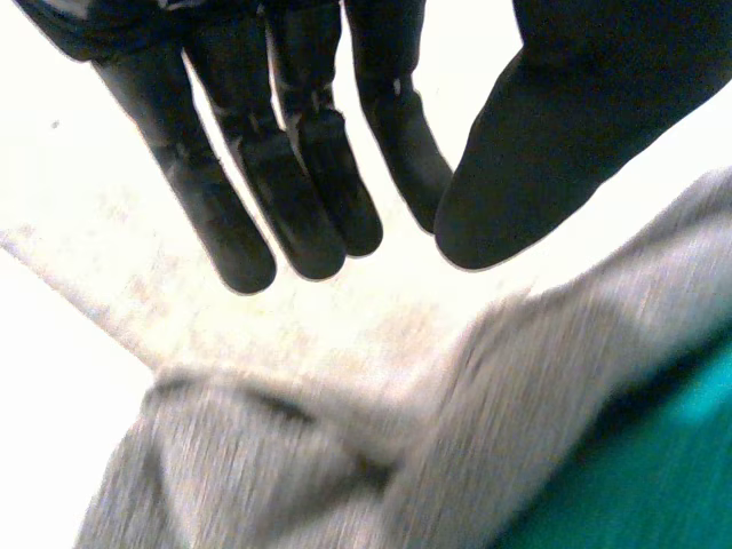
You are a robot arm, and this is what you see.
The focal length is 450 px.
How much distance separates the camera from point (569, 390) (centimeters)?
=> About 12.0 centimeters
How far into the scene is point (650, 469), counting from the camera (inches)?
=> About 4.2 inches
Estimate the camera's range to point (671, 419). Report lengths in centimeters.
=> About 11.5 centimeters
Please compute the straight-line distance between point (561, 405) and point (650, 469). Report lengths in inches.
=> About 0.9 inches
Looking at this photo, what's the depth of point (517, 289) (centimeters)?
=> About 47.8 centimeters
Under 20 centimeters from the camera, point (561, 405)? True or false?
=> True
